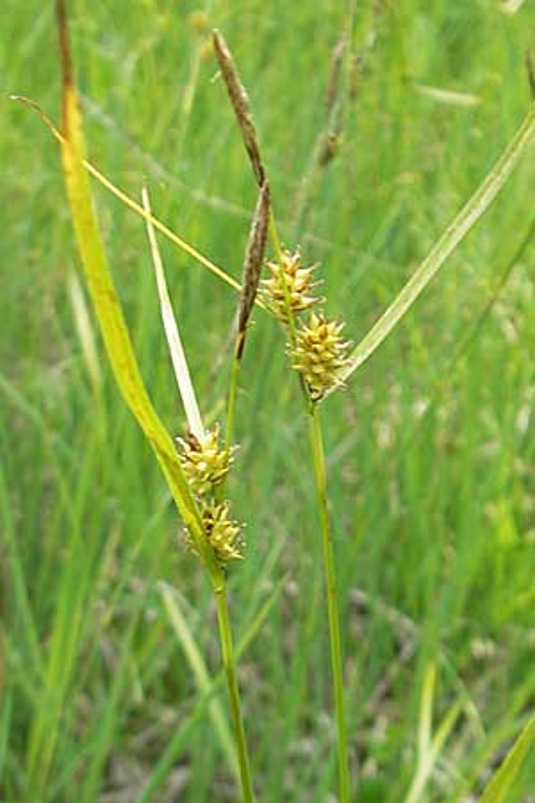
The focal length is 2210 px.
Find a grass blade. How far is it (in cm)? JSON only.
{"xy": [173, 332], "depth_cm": 25.1}
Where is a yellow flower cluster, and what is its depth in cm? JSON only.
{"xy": [309, 336], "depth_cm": 23.4}
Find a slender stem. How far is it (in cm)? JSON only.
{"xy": [232, 400], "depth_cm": 23.3}
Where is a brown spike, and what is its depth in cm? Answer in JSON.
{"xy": [239, 104], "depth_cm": 22.4}
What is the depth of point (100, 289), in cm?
21.2
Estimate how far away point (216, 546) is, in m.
0.236
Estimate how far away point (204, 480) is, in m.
0.235
